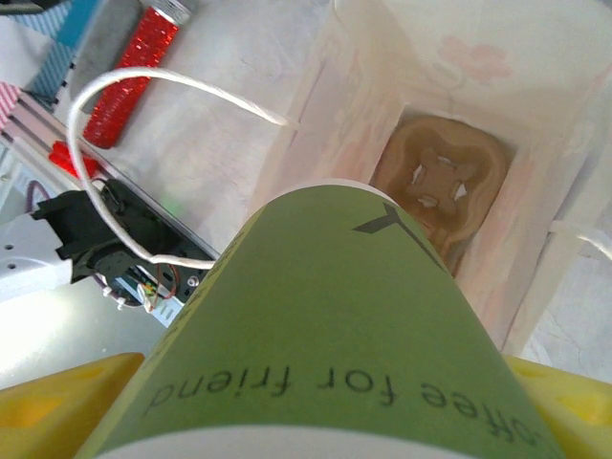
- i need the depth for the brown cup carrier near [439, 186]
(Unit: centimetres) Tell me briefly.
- The brown cup carrier near [439, 186] appears at a camera distance of 37.7 centimetres.
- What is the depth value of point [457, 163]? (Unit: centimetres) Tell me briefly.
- In camera coordinates, point [457, 163] has a depth of 36.8 centimetres.
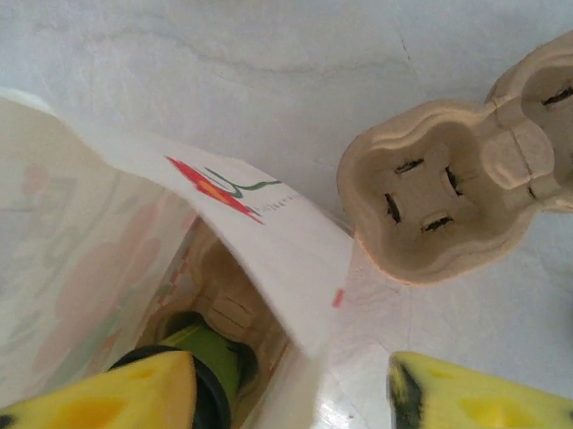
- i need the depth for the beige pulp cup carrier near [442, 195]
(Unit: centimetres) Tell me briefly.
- The beige pulp cup carrier near [442, 195] appears at a camera distance of 28.3 centimetres.
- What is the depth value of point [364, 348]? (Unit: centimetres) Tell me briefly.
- In camera coordinates, point [364, 348] has a depth of 33.9 centimetres.
